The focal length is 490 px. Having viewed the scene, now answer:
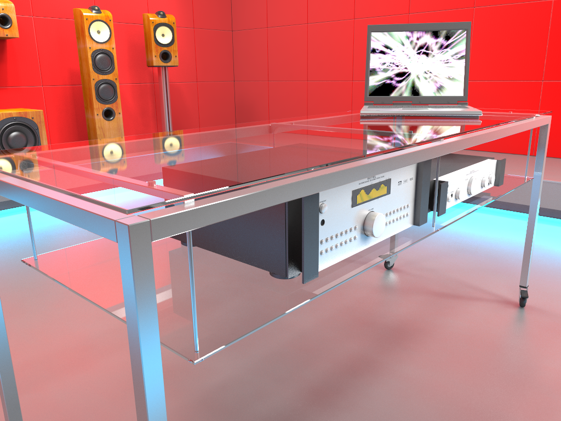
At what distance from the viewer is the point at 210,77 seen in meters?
4.92

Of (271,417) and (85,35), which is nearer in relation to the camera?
(271,417)

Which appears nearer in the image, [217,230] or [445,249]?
[217,230]

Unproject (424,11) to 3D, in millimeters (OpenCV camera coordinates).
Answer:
(1081, -1493, 3651)

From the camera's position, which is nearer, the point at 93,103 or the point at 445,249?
the point at 445,249

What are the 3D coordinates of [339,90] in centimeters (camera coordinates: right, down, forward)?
(52, -106, 430)

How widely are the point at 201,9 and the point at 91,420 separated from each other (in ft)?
14.1

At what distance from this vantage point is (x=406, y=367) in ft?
4.58

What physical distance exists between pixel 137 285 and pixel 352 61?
13.0 feet

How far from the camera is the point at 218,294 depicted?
0.77 meters

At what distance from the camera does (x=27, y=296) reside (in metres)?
1.88

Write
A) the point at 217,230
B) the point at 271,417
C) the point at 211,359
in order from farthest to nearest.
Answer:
the point at 211,359, the point at 271,417, the point at 217,230

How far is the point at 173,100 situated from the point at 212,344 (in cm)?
429

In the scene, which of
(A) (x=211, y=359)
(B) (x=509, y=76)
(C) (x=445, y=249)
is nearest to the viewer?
(A) (x=211, y=359)

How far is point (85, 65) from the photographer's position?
3519 millimetres

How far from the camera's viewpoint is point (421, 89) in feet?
5.37

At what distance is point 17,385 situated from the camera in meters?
1.34

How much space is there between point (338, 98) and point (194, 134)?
3419 millimetres

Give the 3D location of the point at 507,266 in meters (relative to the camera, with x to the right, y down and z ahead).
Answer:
(0.99, 0.24, 2.11)

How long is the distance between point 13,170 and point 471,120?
1.11 metres

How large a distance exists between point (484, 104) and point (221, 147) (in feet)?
10.3

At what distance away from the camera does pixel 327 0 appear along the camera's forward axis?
419 centimetres

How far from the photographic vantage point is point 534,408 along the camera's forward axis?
4.00 ft
